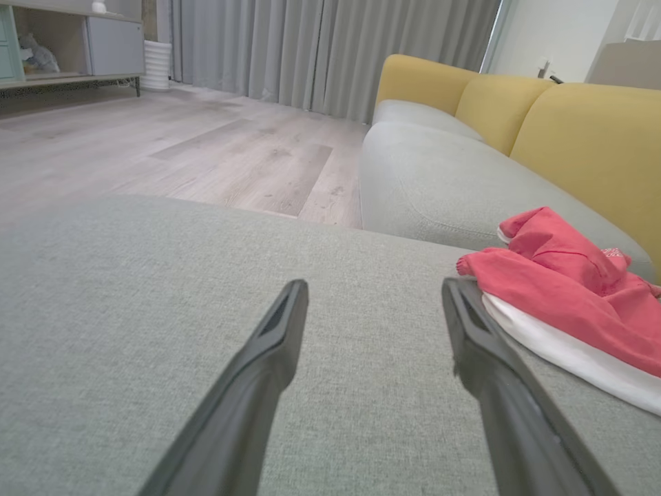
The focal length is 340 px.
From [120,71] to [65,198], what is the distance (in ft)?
5.488

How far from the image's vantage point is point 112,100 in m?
2.371

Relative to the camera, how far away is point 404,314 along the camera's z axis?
0.830 feet

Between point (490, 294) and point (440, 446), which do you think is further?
point (490, 294)

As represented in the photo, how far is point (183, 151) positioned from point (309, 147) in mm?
785

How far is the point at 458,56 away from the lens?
3.192 m

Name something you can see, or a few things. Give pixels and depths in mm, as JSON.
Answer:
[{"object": "yellow backrest", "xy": [655, 158], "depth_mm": 705}]

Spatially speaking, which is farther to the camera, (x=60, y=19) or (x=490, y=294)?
(x=60, y=19)

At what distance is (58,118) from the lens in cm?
184.4

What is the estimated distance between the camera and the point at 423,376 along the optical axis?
0.202m

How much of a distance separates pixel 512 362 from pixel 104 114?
252.3cm

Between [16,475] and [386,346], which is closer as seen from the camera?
[16,475]

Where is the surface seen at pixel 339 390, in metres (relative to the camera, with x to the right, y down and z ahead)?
(0.005, 0.082, 0.189)

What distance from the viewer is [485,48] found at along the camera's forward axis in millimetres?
3131

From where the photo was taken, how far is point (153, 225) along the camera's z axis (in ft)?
1.131

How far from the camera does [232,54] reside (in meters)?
3.431

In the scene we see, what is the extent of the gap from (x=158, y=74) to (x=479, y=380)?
11.305ft

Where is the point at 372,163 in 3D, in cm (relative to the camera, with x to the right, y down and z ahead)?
(13.6, -27.2, 108.8)
